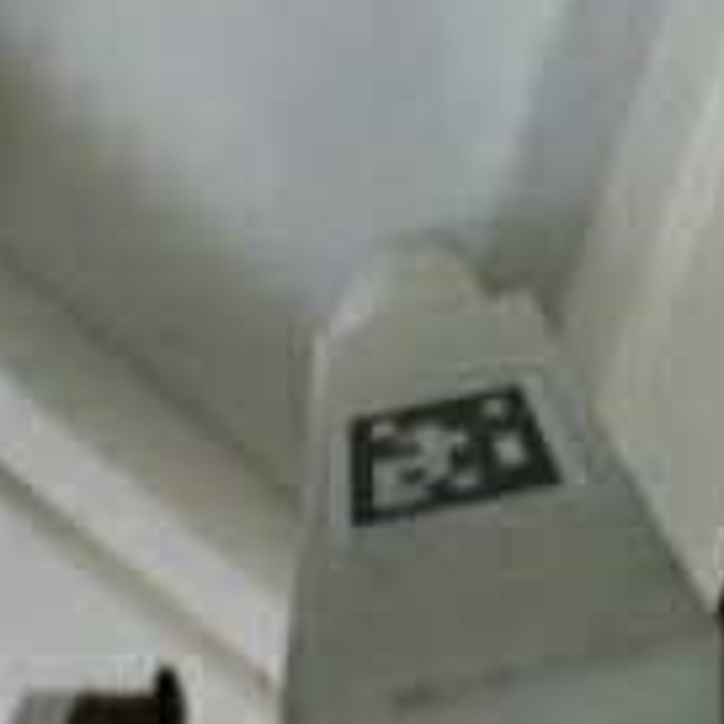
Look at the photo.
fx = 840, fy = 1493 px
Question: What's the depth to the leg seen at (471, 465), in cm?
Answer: 8.7 centimeters

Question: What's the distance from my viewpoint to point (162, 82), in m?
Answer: 0.142 meters

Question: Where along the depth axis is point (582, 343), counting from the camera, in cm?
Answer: 13.7 centimeters

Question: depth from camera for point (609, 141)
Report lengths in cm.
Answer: 14.6 centimeters

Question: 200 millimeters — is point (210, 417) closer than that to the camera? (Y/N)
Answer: Y

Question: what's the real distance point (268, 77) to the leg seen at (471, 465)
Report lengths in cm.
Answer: 7.0 centimeters

